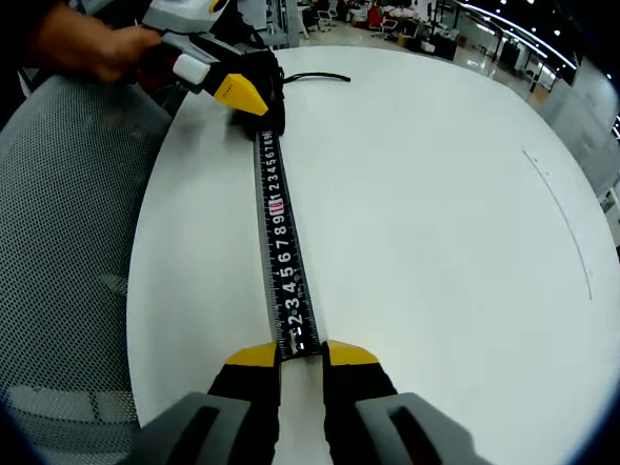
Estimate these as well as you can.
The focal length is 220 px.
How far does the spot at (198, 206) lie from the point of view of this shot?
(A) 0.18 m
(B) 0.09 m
A
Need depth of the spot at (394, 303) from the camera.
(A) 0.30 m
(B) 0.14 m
B
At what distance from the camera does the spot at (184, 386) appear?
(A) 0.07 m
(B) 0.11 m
B
